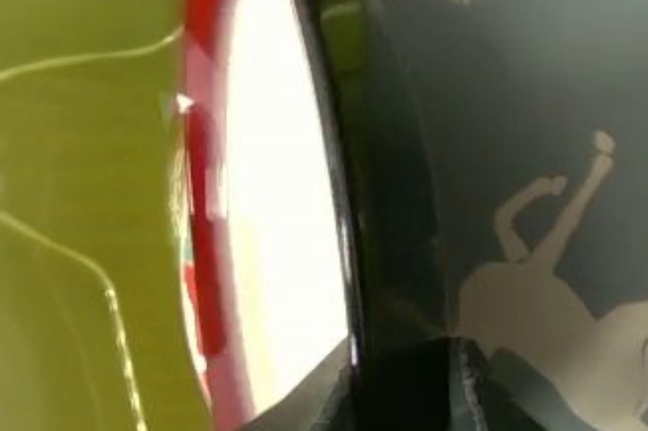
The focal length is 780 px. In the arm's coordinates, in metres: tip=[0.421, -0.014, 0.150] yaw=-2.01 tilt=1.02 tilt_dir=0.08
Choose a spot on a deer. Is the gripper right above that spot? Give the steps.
Deer: pixel (553, 326)
Where the gripper would land: (604, 320)
Offset right in the picture ~ -0.016 m
Offset up in the picture ~ -0.003 m
Picture right, in the arm's axes = (cos(yaw), sin(yaw)) = (cos(-2.01), sin(-2.01)) = (-0.425, -0.905)
Picture up, in the arm's axes = (-sin(yaw), cos(yaw)) = (0.905, -0.425)
Move = offset right * picture right + offset up * picture up = -0.016 * (-0.425, -0.905) + (-0.003) * (0.905, -0.425) = (0.004, 0.016) m
Target = tip + move = (0.421, -0.014) + (0.004, 0.016) = (0.425, 0.002) m
Length of the move = sqrt(0.004**2 + 0.016**2) = 0.016 m
Lined up (within 0.02 m)? 0.016 < 0.02, so yes
